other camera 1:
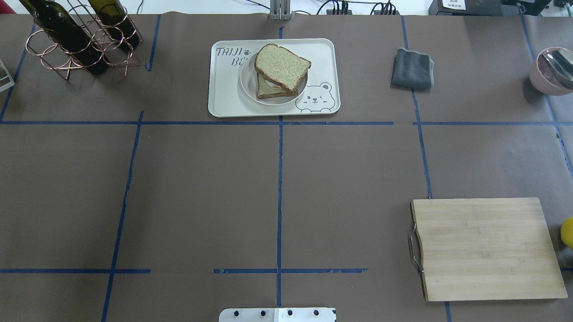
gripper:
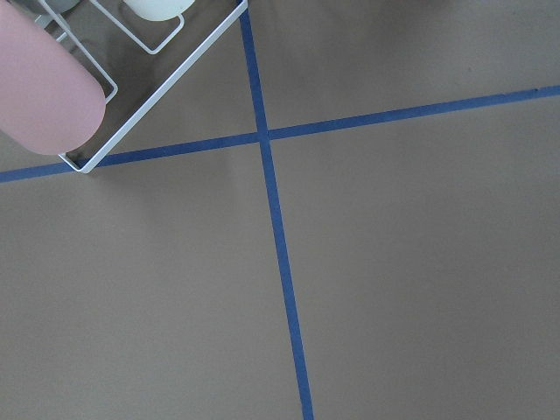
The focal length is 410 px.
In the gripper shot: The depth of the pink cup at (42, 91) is 0.272 metres.
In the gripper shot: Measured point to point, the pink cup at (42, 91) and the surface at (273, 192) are 0.199 metres apart.
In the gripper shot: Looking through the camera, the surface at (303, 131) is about 0.385 metres away.
